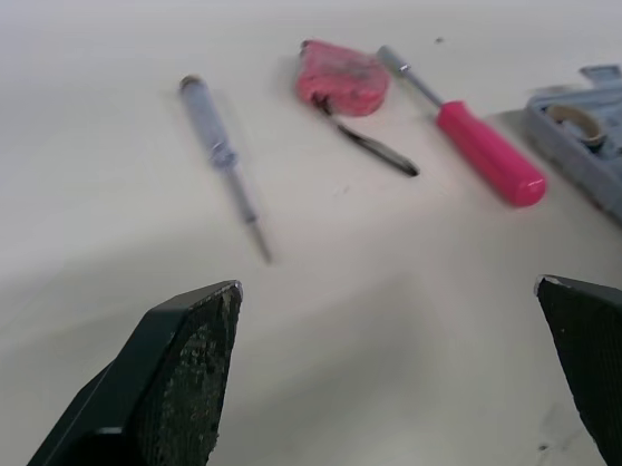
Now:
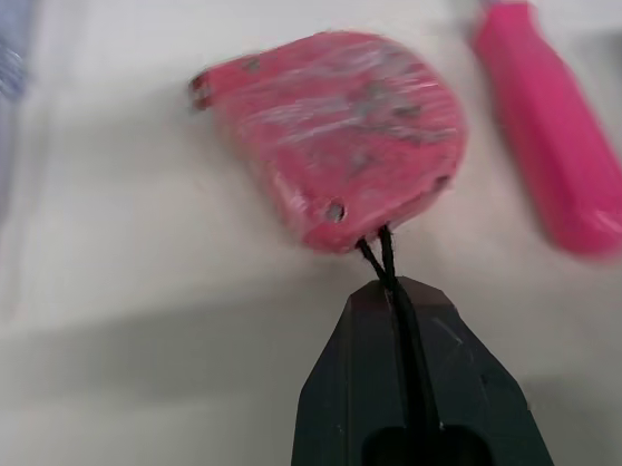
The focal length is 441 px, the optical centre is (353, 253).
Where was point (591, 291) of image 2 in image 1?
[535, 221]
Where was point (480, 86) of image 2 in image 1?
[449, 141]
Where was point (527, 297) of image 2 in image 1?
[508, 226]
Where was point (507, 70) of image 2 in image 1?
[462, 131]
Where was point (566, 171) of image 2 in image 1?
[507, 168]
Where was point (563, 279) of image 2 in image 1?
[520, 217]
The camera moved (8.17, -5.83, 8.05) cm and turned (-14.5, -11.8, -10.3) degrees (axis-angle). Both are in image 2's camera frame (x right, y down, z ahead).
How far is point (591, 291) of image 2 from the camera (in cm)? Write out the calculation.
In image 1: (535, 221)
Lens distortion: small
Without the rotation = (535, 221) rotated by (14.5, 11.8, 10.3) degrees = (679, 142)
Parallax in y = 142 − 291 = -149 px
Pixels from centre = 142 − 253 = -111 px
Depth = (focal length × move down − pixels from centre × move ahead) / parallax = (441 × (-5.83) − (-111) × 8.05) / (-149) = (-2571.03 − (-893.55)) / (-149) = -1677.48 / (-149) = 11.3 cm
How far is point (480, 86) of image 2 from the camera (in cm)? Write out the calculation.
In image 1: (449, 141)
Lens distortion: small
Without the rotation = (449, 141) rotated by (14.5, 11.8, 10.3) degrees = (600, 29)
Parallax in x = 600 − 480 = 120 px
Pixels from centre = 600 − 353 = 247 px
Depth = (focal length × move right − pixels from centre × move ahead) / parallax = (441 × 8.17 − 247 × 8.05) / 120 = (3602.97 − 1988.35) / 120 = 1614.62 / 120 = 13.5 cm
